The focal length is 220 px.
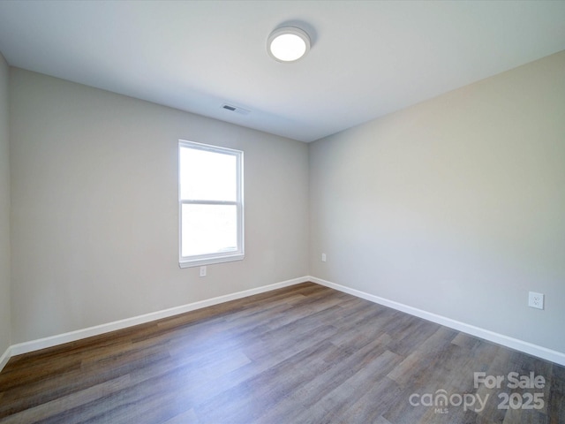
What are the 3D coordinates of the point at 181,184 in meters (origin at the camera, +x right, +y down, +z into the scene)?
(-1.24, -0.34, 2.76)

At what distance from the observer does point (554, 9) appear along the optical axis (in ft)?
4.60

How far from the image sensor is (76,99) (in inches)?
83.7

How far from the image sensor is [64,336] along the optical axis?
6.72 ft

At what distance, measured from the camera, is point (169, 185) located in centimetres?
262

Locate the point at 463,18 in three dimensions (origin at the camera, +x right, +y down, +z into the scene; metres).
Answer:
(1.18, -1.26, 1.47)

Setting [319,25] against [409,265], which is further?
[409,265]

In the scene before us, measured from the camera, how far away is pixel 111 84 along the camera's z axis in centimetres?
216

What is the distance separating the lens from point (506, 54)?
179cm

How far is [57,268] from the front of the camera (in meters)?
2.03

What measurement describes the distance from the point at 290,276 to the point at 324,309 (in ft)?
3.44

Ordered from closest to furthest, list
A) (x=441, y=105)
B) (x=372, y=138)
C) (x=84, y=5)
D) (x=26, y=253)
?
1. (x=84, y=5)
2. (x=26, y=253)
3. (x=441, y=105)
4. (x=372, y=138)

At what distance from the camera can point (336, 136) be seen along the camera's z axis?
3.51 m

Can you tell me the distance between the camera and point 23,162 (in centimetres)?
192

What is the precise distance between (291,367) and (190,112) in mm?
2902

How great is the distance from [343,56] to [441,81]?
1.09m

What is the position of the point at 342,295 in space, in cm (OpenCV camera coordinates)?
(88, 121, 326)

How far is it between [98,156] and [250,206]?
1.78 metres

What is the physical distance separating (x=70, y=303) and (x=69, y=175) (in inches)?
46.6

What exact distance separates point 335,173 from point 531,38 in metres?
2.25

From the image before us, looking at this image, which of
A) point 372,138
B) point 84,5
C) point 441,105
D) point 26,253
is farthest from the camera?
point 372,138

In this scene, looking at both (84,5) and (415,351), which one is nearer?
(84,5)

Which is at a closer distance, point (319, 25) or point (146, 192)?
point (319, 25)
